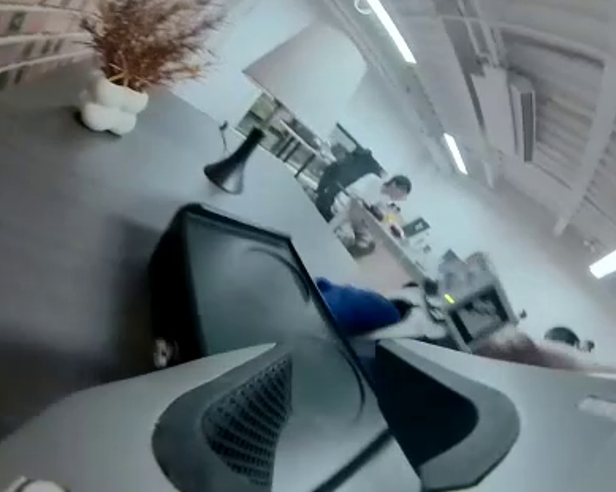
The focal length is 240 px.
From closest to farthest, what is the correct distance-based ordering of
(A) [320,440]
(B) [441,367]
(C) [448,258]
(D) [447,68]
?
1. (B) [441,367]
2. (A) [320,440]
3. (C) [448,258]
4. (D) [447,68]

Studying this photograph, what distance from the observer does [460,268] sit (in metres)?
0.250

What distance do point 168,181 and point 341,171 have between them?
2158mm

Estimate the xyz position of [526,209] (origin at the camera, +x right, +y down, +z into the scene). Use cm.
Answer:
(377.4, -53.9, 316.7)

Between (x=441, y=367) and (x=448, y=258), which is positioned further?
(x=448, y=258)

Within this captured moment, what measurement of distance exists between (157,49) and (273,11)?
11.502ft

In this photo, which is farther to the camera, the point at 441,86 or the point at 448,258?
the point at 441,86

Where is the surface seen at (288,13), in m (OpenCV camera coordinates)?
(-0.336, -3.126, 2.382)

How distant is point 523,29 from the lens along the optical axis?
40.68 inches

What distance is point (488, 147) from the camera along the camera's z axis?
2942 millimetres

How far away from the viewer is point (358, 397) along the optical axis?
18.3 centimetres

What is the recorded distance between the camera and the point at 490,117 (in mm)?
2270

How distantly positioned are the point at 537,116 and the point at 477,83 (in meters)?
0.852

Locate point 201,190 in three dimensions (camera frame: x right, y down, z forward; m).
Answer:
(-0.192, -0.096, 0.409)

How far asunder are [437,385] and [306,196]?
0.844 m

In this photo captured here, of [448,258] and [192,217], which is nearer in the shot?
[192,217]

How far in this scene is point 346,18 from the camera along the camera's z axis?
2260 millimetres

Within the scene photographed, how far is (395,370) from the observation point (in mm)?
92

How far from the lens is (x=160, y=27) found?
0.219 m

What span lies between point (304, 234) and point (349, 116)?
11.480 ft

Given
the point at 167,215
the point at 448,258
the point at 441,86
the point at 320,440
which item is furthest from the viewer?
the point at 441,86

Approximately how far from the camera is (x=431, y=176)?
414.6 cm

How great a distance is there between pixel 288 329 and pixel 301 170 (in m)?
3.568
